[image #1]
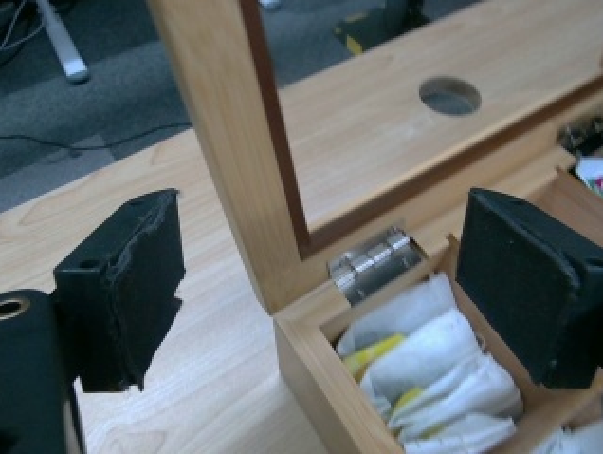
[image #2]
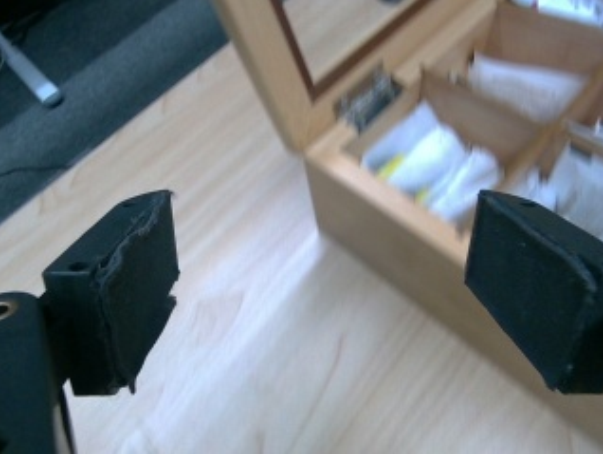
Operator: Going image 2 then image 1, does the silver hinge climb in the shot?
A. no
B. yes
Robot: A.
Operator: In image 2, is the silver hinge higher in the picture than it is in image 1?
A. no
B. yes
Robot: B.
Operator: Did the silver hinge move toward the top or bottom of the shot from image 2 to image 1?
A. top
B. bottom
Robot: B.
